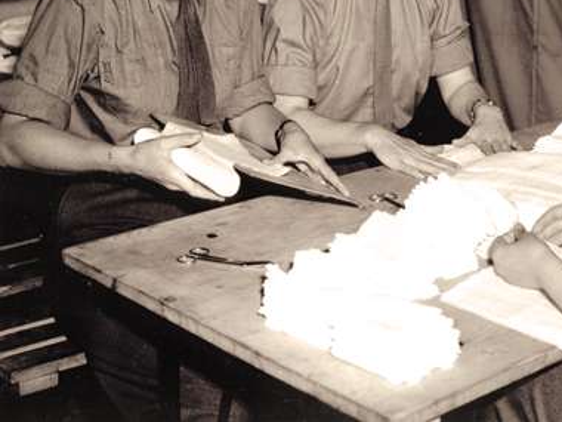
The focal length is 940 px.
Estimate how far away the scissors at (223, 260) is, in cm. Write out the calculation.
Edge pixels: (177, 257), (273, 263)
Physical span across the view ≈ 22.7 cm
Apparent span = sqrt((273 - 177)^2 + (263 - 257)^2) = 96 px
Distance from the camera = focal length * physical span / apparent span = 940 * 22.7 / 96 = 222.3 cm
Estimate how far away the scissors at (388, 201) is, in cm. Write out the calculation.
Edge pixels: (367, 198), (403, 202)
Physical span across the view ≈ 10.3 cm
Apparent span = sqrt((403 - 367)^2 + (202 - 198)^2) = 36 px
Distance from the camera = focal length * physical span / apparent span = 940 * 10.3 / 36 = 268.9 cm
